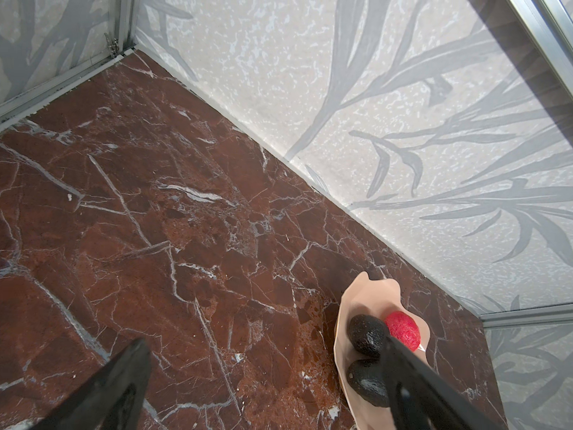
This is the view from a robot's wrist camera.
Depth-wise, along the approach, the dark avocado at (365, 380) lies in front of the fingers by 0.152m.
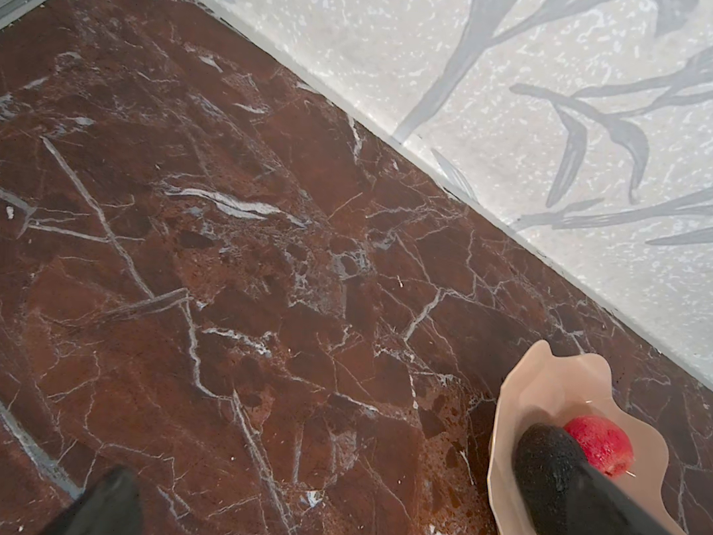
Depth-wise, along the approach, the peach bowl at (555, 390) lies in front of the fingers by 0.278m.
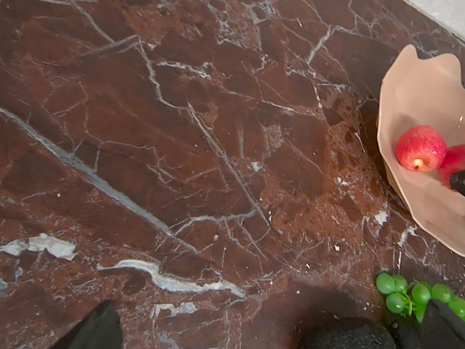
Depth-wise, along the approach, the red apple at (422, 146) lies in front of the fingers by 0.283m.
